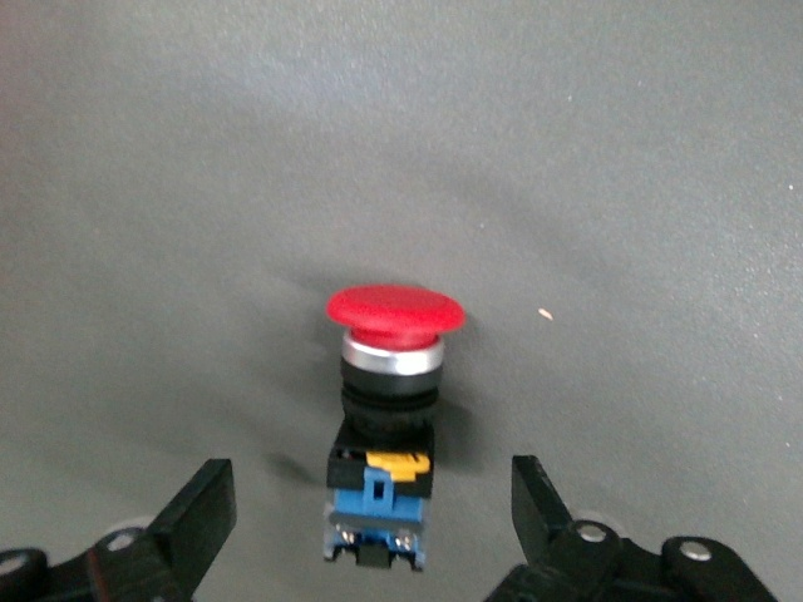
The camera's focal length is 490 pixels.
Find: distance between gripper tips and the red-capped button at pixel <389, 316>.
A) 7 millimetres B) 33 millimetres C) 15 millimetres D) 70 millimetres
D

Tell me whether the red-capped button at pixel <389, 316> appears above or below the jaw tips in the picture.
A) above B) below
A

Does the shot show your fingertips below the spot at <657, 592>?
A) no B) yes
A

